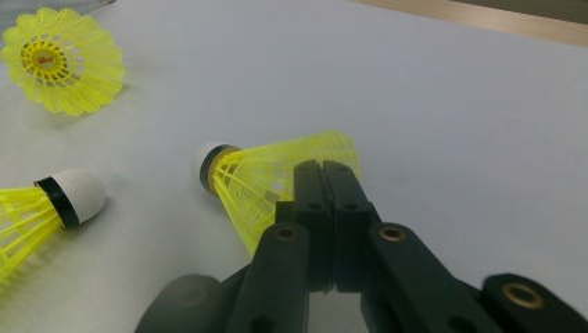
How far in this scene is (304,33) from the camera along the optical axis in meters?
0.270

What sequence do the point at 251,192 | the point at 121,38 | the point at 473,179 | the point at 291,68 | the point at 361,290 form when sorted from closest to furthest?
1. the point at 361,290
2. the point at 251,192
3. the point at 473,179
4. the point at 291,68
5. the point at 121,38

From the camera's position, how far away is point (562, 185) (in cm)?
16.0

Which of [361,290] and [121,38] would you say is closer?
[361,290]

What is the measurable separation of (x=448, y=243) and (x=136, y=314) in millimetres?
142

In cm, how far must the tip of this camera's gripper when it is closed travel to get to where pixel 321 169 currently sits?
0.8

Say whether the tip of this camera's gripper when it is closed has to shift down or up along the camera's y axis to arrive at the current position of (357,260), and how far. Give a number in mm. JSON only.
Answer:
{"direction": "down", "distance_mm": 18}

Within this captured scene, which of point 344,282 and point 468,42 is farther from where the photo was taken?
point 468,42

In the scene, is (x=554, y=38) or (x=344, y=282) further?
(x=554, y=38)

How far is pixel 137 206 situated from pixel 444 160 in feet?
0.565

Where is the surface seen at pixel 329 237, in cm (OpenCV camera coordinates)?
(1.0, 1.9, 8.1)

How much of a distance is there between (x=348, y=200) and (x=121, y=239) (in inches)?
4.78

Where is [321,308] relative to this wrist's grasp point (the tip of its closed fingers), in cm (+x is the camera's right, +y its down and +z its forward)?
(0.3, 5.3, 1.2)

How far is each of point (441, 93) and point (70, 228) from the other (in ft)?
0.782

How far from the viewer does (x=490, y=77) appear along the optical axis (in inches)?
8.79

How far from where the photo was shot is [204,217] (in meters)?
0.154

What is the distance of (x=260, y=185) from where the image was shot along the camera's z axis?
0.424ft

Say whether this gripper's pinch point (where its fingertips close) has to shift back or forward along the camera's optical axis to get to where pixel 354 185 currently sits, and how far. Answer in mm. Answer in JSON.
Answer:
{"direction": "back", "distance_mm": 19}

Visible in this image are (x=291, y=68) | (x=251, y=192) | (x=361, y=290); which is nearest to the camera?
(x=361, y=290)

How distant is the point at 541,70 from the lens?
0.226 meters

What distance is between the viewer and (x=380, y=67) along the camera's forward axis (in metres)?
0.235

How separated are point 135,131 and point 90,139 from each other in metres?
0.028

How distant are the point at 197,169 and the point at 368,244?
0.356ft

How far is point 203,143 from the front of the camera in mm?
188

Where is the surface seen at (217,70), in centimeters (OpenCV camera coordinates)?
(-6.1, -7.6, 23.9)

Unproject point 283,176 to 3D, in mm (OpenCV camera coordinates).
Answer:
(-4, 5, 134)

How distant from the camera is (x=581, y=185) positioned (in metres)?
0.160
